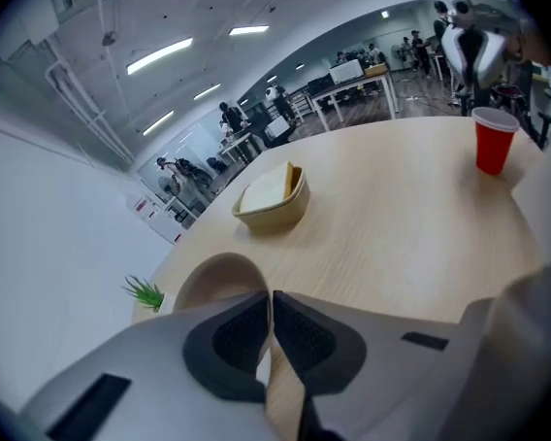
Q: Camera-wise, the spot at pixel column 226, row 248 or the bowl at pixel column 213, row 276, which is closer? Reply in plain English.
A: The bowl at pixel column 213, row 276 is closest.
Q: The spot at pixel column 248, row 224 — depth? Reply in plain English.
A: Somewhere near 314 mm.
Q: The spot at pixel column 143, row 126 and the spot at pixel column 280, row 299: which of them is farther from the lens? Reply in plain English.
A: I think the spot at pixel column 143, row 126.
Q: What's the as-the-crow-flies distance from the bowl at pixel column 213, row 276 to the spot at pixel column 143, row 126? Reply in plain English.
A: Looks like 5702 mm.
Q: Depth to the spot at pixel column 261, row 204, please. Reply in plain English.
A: Maybe 278 mm.
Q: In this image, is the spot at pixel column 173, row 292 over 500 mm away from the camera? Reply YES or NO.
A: NO
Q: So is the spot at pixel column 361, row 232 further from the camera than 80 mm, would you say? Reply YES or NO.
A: YES
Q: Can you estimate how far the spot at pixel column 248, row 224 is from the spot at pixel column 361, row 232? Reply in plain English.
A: 218 mm or so.
